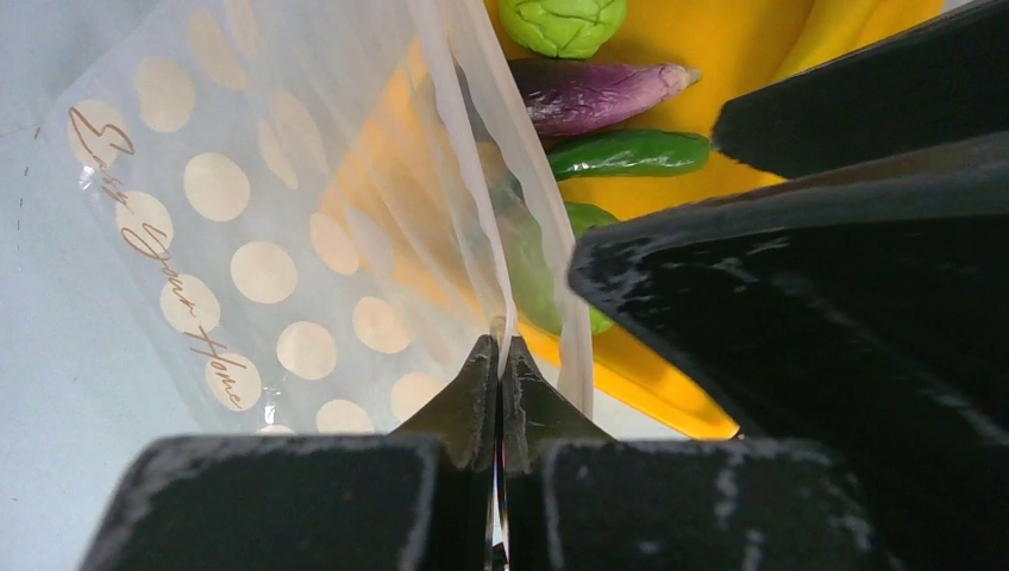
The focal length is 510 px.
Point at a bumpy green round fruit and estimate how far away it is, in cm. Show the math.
Location: (562, 29)
Edges: (506, 29), (618, 29)
Span in pixels = 618 − 506 = 112 px
Real span ≈ 5.8 cm
Distance from the camera = focal length × real span / span in pixels = 510 × 5.8 / 112 = 26.4 cm
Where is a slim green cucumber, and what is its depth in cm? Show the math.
Location: (635, 151)
Edges: (628, 130), (629, 175)
Span in pixels = √((629 − 628)² + (175 − 130)²) = 45 px
Real span ≈ 2.6 cm
Distance from the camera = focal length × real span / span in pixels = 510 × 2.6 / 45 = 29.5 cm
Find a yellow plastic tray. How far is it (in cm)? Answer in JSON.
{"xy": [751, 41], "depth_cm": 33.7}
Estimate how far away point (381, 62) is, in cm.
26.1
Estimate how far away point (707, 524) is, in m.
0.031
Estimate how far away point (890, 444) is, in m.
0.065
